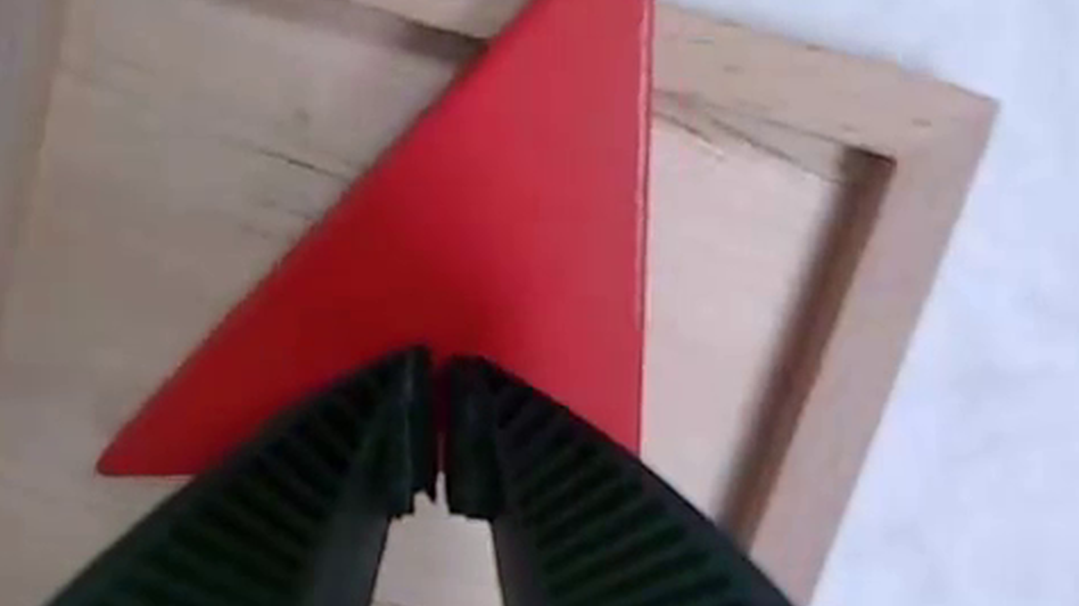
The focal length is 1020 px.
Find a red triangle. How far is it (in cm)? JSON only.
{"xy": [483, 201], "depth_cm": 12.3}
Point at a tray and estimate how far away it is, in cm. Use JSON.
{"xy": [17, 21], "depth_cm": 12.5}
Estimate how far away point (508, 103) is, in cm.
11.9
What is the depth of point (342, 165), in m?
0.128
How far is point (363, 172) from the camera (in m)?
0.127
